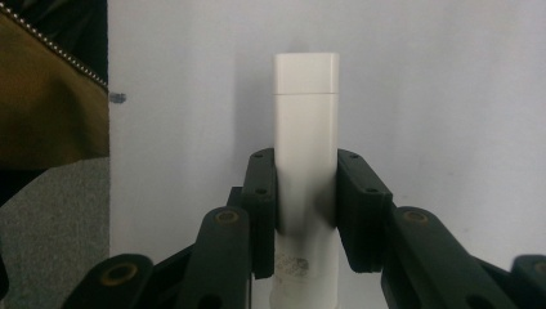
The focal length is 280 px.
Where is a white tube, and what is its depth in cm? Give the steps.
Pixel: (305, 71)
Edges: (278, 180), (334, 180)
Apparent size = 334 - 278 = 56 px
True size: about 1.5 cm
Depth = focal length * true size / apparent size = 280 * 1.5 / 56 = 7.5 cm
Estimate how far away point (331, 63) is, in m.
0.071
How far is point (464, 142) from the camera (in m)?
0.117
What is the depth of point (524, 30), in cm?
10.7
